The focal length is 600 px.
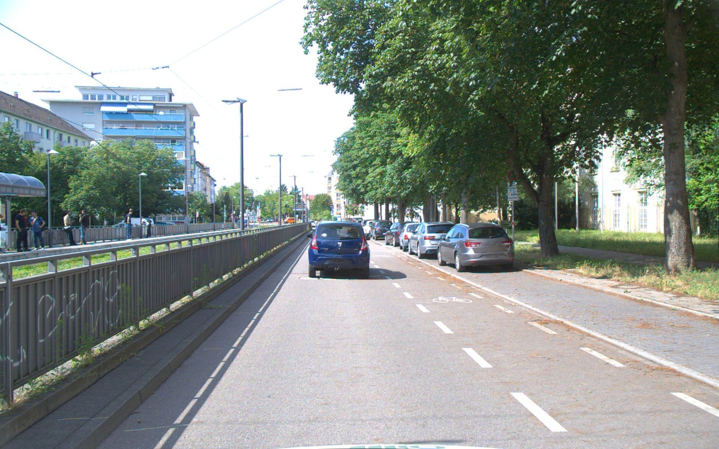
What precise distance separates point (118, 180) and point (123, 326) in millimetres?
70531

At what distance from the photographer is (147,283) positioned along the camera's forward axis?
24.1 feet

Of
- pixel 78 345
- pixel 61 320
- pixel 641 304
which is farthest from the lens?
pixel 641 304

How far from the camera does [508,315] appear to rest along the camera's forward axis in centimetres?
1018

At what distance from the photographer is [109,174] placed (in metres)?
68.9

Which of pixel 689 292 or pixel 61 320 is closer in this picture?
pixel 61 320

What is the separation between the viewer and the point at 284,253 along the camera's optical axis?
2555cm

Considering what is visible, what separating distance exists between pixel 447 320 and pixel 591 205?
52863 millimetres

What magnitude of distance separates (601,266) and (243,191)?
1038cm

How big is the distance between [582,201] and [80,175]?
159 feet

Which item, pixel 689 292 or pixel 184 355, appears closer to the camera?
pixel 184 355

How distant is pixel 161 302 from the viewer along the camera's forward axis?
25.6ft

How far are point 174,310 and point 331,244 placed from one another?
7.57 meters

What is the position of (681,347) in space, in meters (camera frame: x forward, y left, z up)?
(7.41, -3.87, -1.48)

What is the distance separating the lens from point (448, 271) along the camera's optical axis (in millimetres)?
19247

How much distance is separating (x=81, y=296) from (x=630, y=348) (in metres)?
6.32

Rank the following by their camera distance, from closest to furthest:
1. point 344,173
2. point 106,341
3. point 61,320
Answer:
point 61,320 < point 106,341 < point 344,173

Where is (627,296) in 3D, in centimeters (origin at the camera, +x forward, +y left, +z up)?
(1184, -514, -142)

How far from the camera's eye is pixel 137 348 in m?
6.26

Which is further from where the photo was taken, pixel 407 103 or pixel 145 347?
pixel 407 103

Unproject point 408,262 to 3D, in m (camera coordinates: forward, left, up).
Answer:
(22.72, -1.62, -1.50)

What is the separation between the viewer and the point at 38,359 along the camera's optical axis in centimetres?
451

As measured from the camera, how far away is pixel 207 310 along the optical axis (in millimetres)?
9517
